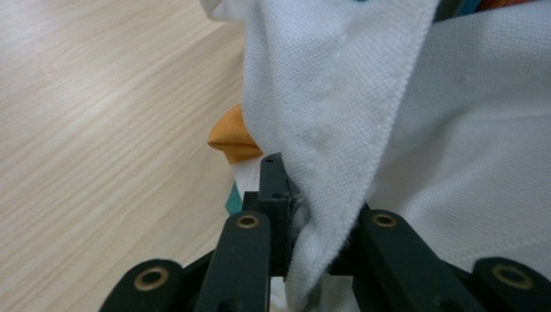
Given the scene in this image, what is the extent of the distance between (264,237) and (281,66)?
0.205ft

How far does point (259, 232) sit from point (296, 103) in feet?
0.16

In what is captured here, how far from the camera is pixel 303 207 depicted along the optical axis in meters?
0.09

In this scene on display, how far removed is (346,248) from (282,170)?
3.2 cm

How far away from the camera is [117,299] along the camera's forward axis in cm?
5.2

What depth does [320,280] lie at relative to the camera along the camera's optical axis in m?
0.08

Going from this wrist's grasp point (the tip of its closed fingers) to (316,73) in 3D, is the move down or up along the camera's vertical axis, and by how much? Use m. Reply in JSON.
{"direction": "up", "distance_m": 0.034}

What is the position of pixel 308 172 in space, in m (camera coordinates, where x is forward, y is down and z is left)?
(0.093, 0.006, -0.011)

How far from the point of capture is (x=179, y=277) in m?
0.06

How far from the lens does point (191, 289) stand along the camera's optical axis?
6.2 centimetres

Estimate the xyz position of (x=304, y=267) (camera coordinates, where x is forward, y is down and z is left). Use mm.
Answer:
(83, 33, -9)

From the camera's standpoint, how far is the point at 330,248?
0.253ft

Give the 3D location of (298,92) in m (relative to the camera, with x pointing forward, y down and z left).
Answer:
(0.098, -0.022, -0.008)

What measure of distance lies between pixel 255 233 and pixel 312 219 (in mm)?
28

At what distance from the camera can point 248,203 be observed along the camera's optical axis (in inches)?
3.54

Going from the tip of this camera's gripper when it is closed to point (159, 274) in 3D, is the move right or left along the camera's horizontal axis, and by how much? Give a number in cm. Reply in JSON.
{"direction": "left", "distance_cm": 3.5}

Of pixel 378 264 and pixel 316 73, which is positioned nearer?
pixel 378 264

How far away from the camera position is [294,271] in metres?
0.09

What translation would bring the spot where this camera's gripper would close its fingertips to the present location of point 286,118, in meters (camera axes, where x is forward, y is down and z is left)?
(-0.012, -0.020, 0.006)

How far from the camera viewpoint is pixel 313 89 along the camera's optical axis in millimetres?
96

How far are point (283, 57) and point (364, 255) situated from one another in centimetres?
7.0

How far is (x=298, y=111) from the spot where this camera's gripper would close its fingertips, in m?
0.03

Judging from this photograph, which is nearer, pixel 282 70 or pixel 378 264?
pixel 378 264

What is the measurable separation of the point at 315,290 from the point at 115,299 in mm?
52

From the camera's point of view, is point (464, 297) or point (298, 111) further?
point (298, 111)
